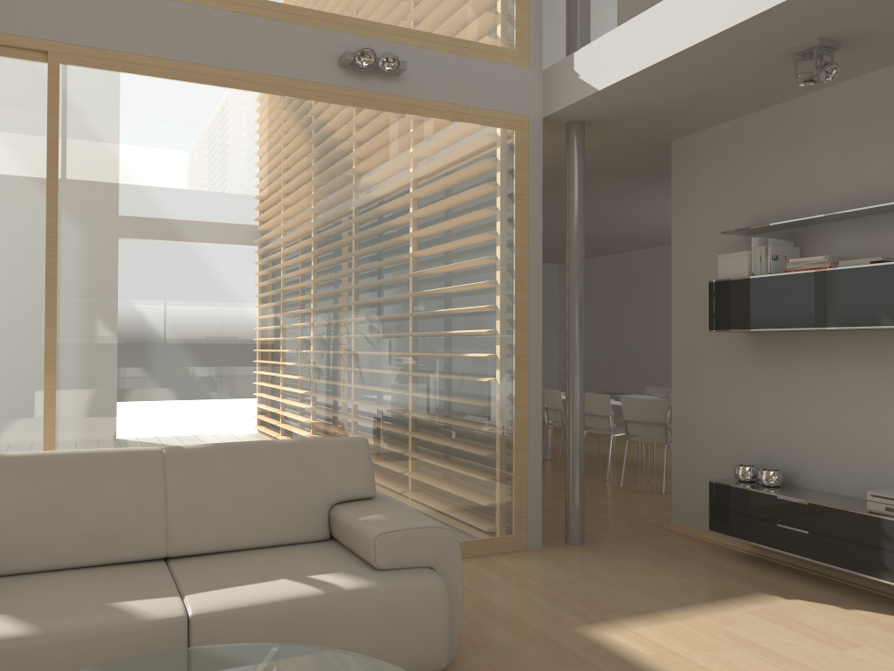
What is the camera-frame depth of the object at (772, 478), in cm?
447.2
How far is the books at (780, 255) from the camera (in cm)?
440.0
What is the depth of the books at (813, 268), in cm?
413.7
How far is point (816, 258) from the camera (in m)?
4.133
